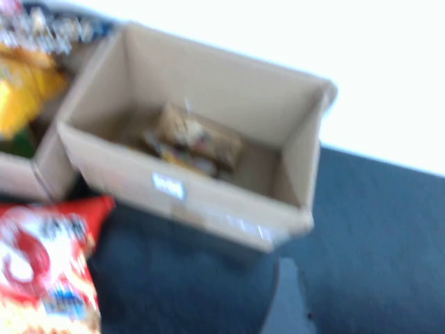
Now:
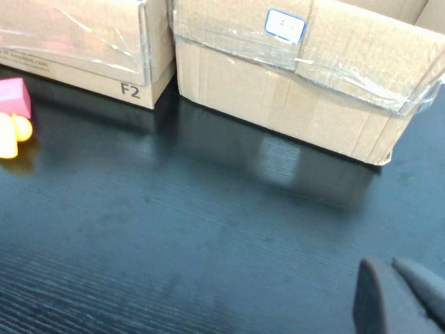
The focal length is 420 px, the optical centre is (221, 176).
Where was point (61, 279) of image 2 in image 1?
out of view
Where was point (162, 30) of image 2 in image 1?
[60, 158]
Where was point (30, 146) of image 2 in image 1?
out of view
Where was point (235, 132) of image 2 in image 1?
[141, 225]
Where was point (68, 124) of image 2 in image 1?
out of view
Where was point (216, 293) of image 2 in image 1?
out of view
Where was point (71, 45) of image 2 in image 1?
out of view
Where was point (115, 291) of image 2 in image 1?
out of view
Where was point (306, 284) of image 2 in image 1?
out of view
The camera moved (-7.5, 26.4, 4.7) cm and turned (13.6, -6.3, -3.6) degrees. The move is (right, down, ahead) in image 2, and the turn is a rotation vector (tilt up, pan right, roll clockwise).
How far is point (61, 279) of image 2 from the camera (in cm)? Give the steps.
Match in image 1: out of view, so can't triangulate
Depth ≈ 40.3 cm
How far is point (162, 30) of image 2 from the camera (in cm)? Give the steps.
Match in image 1: (60, 158)
Lens distortion: small
Corrected for the turn = (60, 158) rotated by (-13.6, 6.3, 3.6) degrees = (107, 249)
Parallax in y = 249 − 30 = 219 px
Pixels from centre = 249 − 176 = 73 px
Depth = (focal length × move down − pixels from centre × move ahead) ÷ parallax = (420 × 26.4 − 73 × 4.7) ÷ 219 = (11088 − 343.1) ÷ 219 = 10744.9 ÷ 219 = 49.1 cm
